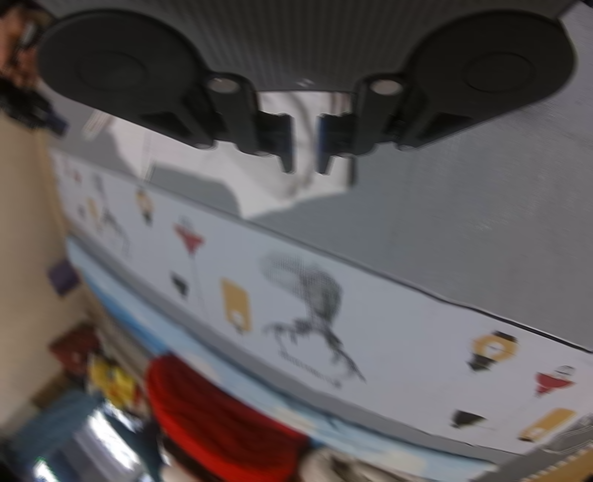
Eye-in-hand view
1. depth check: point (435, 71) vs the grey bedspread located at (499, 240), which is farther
The grey bedspread located at (499, 240)
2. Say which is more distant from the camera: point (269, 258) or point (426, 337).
Point (269, 258)
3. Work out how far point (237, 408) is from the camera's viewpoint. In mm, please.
668 mm
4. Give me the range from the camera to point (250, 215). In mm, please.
335 mm
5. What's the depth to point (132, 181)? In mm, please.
465 mm
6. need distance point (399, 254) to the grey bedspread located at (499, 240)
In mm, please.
103 mm
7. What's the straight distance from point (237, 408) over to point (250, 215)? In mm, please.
635 mm
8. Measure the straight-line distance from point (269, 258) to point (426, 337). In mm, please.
223 mm
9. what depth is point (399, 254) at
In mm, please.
265 mm
